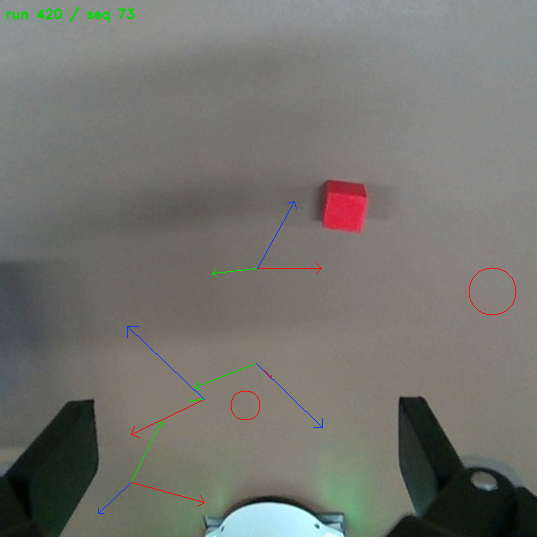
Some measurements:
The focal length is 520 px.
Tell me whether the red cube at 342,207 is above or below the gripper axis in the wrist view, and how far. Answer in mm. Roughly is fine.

up by 37 mm

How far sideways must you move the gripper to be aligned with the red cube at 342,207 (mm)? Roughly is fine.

right by 68 mm

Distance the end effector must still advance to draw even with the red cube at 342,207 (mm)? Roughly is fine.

299 mm

